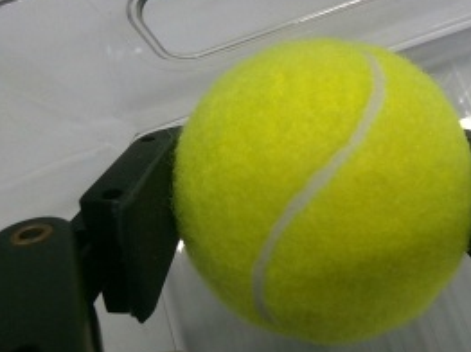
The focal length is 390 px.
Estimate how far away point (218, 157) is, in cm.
8.1
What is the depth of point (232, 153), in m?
0.079
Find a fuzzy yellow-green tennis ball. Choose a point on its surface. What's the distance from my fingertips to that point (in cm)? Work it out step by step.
Where the fingertips would meet: pixel (308, 171), depth ≈ 10.8 cm
Fuzzy yellow-green tennis ball: pixel (324, 189), depth ≈ 7.3 cm
Forward = object depth - fingertip depth = 7.3 - 10.8 = -3.5 cm
Right of the fingertips ≈ 0.2 cm
Down from the fingertips ≈ 0.5 cm
Straight-line distance = √(forward² + right² + down²) = √((-3.5)² + 0.2² + 0.5²) = 3.5 cm
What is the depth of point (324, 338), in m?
0.087
